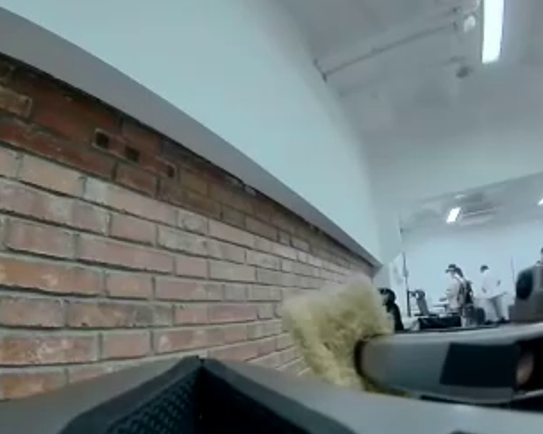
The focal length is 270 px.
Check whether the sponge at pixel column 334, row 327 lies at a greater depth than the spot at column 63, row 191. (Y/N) N
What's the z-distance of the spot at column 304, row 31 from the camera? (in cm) Close to 220.5 cm.
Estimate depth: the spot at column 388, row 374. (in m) Its depth is about 0.123 m.
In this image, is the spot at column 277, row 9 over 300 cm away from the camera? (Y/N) N
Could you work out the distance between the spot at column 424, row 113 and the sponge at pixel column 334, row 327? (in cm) Around 395.3 cm.
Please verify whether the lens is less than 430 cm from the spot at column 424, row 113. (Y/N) Y
